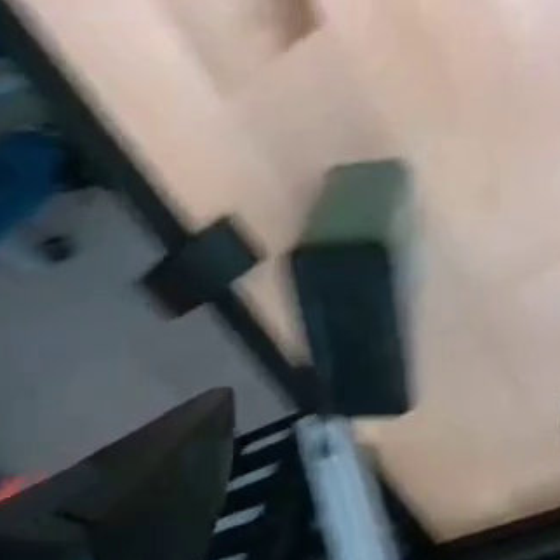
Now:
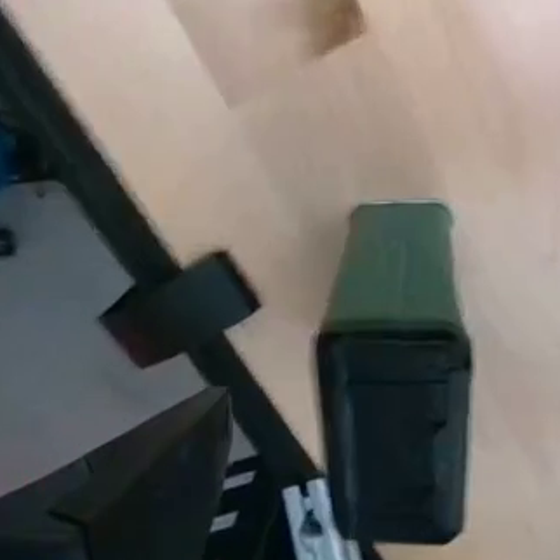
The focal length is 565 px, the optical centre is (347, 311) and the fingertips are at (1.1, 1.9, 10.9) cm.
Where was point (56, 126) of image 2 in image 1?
[91, 124]
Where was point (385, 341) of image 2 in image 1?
[335, 253]
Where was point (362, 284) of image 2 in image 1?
[322, 218]
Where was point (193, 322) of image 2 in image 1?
[207, 278]
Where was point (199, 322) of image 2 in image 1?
[211, 277]
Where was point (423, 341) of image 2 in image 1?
[367, 252]
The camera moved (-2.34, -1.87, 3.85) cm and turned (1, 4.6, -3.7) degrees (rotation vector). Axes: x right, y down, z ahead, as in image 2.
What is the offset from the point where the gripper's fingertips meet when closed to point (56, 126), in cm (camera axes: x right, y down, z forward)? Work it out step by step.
In image 1: (91, 124)
Lens distortion: small
Corrected for the turn = (91, 124) rotated by (-1, -4.6, 3.7) degrees = (49, 110)
Parallax in y = 110 − 126 = -16 px
Pixels from centre = 110 − 311 = -201 px
Depth = (focal length × move down − pixels from centre × move ahead) / parallax = (565 × (-1.87) − (-201) × 3.85) / (-16) = (-1056.55 − (-773.85)) / (-16) = -282.7 / (-16) = 17.7 cm
Right of the camera ≈ -9.2 cm
Down from the camera ≈ -5.9 cm
From the fingertips = (right, down, depth) − fingertips = (-9.2, -5.9, 17.7) − (1.1, 1.9, 10.9) = (-10.3, -7.8, 6.8) cm
Between the fingers? no
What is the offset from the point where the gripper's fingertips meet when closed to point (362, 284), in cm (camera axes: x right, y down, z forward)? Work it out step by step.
In image 1: (322, 218)
Lens distortion: small
Corrected for the turn = (322, 218) rotated by (-1, -4.6, 3.7) degrees = (282, 225)
Parallax in x = 282 − 362 = -80 px
Pixels from centre = 282 − 347 = -65 px
Depth = (focal length × move right − pixels from centre × move ahead) / parallax = (565 × (-2.34) − (-65) × 3.85) / (-80) = (-1322.1 − (-250.25)) / (-80) = -1071.85 / (-80) = 13.4 cm
Right of the camera = (x − centre x) × depth / focal length = (362 − 347) × 13.4 / 565 = 0.4 cm
Down from the camera = (y − centre y) × depth / focal length = (284 − 311) × 13.4 / 565 = -0.6 cm
From the fingertips = (right, down, depth) − fingertips = (0.4, -0.6, 13.4) − (1.1, 1.9, 10.9) = (-0.7, -2.5, 2.5) cm
Between the fingers? no
